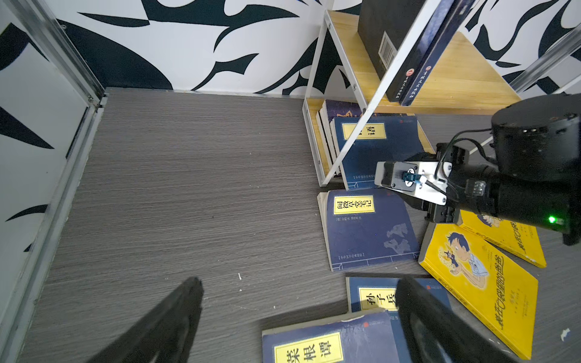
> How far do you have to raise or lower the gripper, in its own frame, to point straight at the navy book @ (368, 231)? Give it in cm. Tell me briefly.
Go 17.1 centimetres down.
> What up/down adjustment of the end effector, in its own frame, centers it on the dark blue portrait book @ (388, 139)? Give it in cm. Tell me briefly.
You'd move 3.6 centimetres down.
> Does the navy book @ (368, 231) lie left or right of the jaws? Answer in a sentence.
The side of the gripper that the navy book @ (368, 231) is on is the right.
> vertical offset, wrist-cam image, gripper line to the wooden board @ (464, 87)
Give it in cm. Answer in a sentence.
In the end effector frame, the vertical misalignment between the approach axis and the wooden board @ (464, 87) is 5.9 centimetres up.
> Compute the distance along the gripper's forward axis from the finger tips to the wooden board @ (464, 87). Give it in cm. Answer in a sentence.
The forward offset of the wooden board @ (464, 87) from the gripper's fingertips along the gripper's pointing direction is 26.1 centimetres.
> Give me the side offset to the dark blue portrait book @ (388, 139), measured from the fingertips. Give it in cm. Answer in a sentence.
The sideways correction needed to align the end effector with the dark blue portrait book @ (388, 139) is 18.4 centimetres right.
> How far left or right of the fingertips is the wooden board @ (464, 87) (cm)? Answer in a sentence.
Relative to the jaws, the side-to-side position of the wooden board @ (464, 87) is 25.4 centimetres right.
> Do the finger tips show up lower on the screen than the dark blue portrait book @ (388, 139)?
Yes.
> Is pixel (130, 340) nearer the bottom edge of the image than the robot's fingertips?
Yes.
